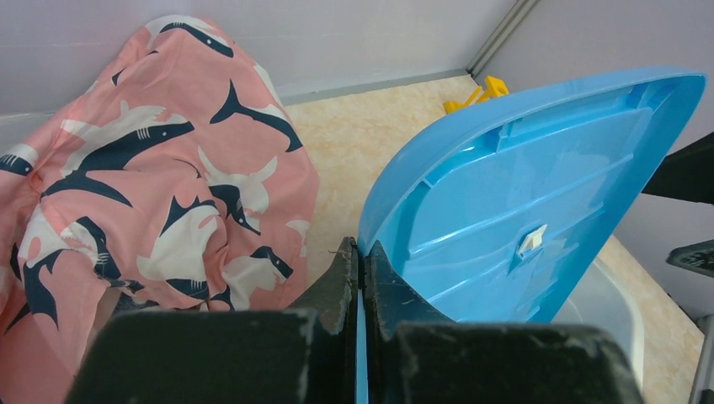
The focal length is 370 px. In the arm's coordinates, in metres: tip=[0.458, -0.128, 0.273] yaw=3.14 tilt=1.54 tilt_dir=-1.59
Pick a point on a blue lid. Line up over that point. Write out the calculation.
Blue lid: pixel (502, 197)
Going straight down, the gripper lands at: (362, 249)
Offset right in the image ≈ 0.061 m
Offset up in the image ≈ 0.029 m
Image right, in the arm's axes = (cos(yaw), sin(yaw)) = (cos(3.14), sin(3.14)) = (-1.000, 0.002)
Image up, in the arm's axes = (-sin(yaw), cos(yaw)) = (-0.002, -1.000)
Move = offset right × image right + offset up × image up = 0.061 × (-1.000, 0.002) + 0.029 × (-0.002, -1.000) = (-0.061, -0.029) m
New position = tip + move = (0.458, -0.128) + (-0.061, -0.029) = (0.397, -0.157) m
Length of the move = √((-0.061)² + (-0.029)²) = 0.068 m
Lined up to begin with (within 0.02 m)? 0.068 ≥ 0.02, so no
